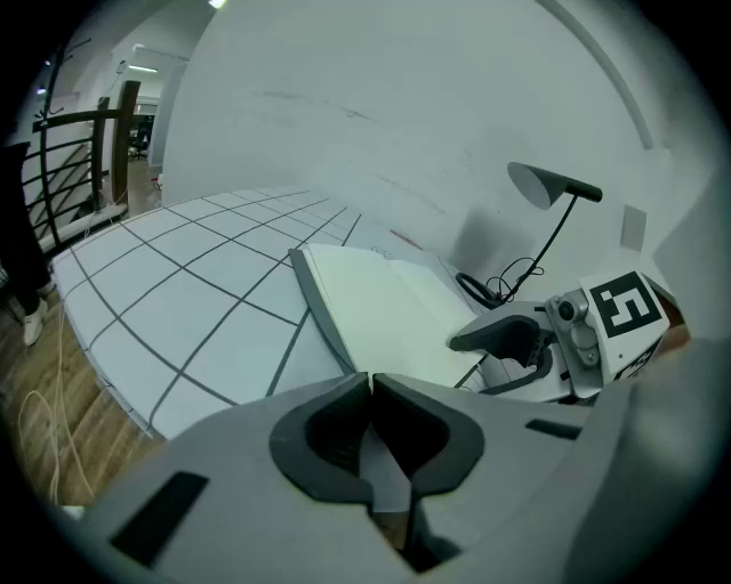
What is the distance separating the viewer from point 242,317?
11.0 cm

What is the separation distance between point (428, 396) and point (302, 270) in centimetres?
16.3

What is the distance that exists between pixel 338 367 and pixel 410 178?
584 millimetres

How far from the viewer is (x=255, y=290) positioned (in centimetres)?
13.4

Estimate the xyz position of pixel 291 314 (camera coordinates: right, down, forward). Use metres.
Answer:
(-0.062, 0.020, 0.134)

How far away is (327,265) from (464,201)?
55.6cm

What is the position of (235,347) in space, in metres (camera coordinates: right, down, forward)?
(-0.084, 0.037, 0.093)

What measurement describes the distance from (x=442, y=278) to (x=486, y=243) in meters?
0.333

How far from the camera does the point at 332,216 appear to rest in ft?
1.292

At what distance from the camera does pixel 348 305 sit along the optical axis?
0.168 m

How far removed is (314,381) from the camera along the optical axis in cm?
10.2

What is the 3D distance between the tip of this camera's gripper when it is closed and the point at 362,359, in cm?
2.8

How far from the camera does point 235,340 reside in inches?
3.77

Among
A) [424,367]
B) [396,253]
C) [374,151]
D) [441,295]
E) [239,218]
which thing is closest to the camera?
[424,367]

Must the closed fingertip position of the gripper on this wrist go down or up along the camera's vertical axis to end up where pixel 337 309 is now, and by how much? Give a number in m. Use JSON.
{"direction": "up", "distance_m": 0.035}

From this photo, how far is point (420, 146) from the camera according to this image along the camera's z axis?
43.6cm

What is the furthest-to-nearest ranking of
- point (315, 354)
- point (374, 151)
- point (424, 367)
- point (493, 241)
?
point (493, 241) → point (374, 151) → point (424, 367) → point (315, 354)

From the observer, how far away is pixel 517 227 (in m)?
0.513

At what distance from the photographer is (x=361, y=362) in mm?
134

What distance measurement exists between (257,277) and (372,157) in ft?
1.760

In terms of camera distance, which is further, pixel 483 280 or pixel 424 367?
pixel 483 280

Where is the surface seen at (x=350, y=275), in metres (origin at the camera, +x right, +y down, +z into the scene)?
(-0.020, -0.018, 0.209)

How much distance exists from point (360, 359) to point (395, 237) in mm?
443

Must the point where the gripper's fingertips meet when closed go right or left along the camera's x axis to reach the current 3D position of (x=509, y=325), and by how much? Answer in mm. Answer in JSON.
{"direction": "right", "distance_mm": 146}

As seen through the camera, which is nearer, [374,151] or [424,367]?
[424,367]

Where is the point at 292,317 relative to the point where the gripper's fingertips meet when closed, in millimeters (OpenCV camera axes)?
(-68, -31, 23)

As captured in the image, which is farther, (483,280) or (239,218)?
(483,280)
